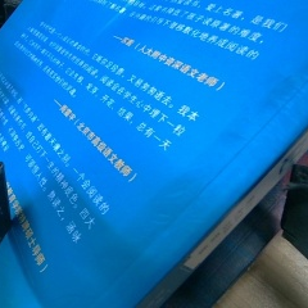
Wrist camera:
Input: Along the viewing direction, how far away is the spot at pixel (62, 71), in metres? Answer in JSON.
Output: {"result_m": 0.120}
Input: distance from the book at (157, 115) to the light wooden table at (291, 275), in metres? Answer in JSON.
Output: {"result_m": 0.113}
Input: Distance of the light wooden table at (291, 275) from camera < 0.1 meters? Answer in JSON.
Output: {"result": false}
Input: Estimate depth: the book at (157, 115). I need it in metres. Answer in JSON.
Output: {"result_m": 0.079}
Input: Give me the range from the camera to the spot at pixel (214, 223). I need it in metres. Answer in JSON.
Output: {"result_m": 0.063}
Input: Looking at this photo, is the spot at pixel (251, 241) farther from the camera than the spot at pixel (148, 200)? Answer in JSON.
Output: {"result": true}
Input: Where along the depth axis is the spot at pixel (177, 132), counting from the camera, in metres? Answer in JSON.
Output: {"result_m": 0.075}
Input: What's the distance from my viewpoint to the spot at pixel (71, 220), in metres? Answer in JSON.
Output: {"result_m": 0.073}
